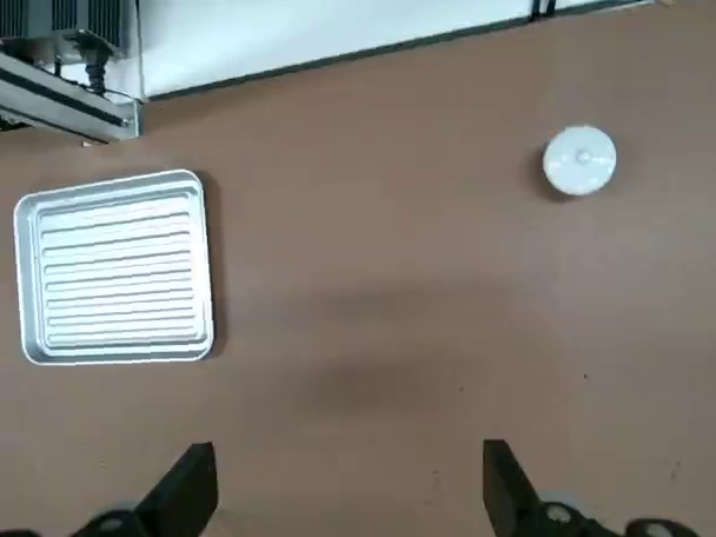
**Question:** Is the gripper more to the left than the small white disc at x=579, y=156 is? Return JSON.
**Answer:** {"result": true}

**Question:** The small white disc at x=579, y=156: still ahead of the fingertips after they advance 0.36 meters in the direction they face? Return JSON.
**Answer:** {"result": false}

